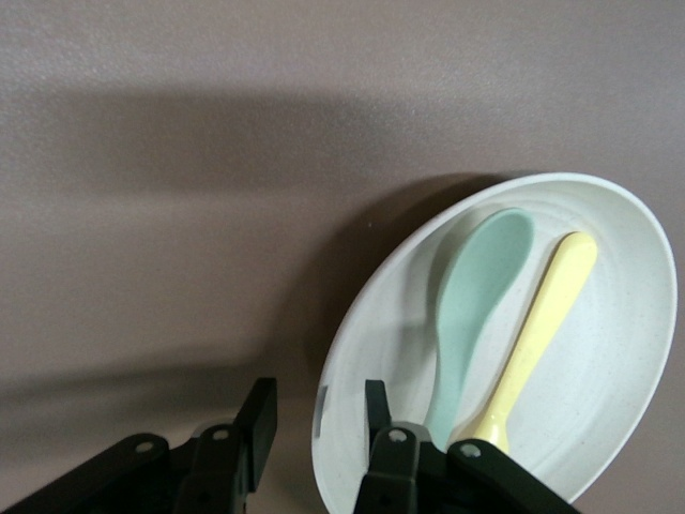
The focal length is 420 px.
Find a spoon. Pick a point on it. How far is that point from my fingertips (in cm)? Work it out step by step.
Where the fingertips would meet: pixel (319, 418), depth ≈ 16.4 cm
Spoon: pixel (476, 300), depth ≈ 18.1 cm
Forward = object depth − fingertip depth = 18.1 − 16.4 = 1.7 cm
Right of the fingertips ≈ 6.8 cm
Down from the fingertips ≈ -4.5 cm
Distance = √(forward² + right² + down²) = √(1.7² + 6.8² + (-4.5)²) = 8.3 cm
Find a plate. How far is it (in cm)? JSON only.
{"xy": [643, 353], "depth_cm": 22.9}
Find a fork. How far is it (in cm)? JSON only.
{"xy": [541, 321], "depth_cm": 20.7}
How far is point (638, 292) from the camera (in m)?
0.217
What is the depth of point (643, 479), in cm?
31.5
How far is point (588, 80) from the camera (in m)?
0.186
